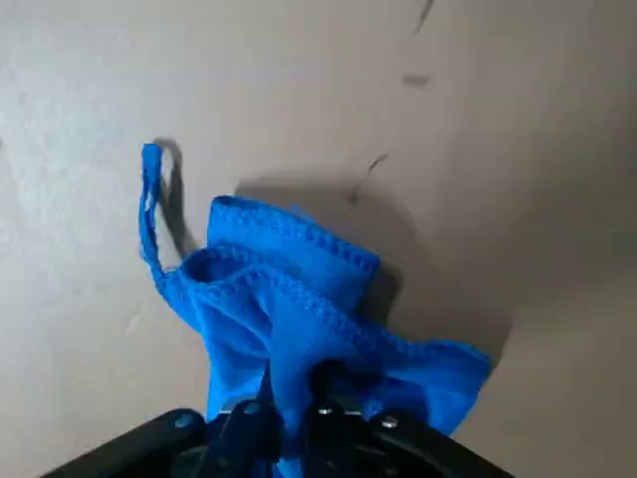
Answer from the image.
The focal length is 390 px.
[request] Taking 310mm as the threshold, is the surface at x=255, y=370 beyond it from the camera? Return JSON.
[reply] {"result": false}
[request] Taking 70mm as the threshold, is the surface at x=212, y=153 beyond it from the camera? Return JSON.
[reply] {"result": true}
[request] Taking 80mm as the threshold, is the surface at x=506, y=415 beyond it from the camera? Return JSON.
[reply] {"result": true}
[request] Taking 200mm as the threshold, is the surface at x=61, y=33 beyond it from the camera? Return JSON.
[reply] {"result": false}
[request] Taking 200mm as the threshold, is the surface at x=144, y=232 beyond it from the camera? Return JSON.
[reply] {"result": false}
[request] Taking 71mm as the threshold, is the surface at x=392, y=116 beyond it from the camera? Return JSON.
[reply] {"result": true}
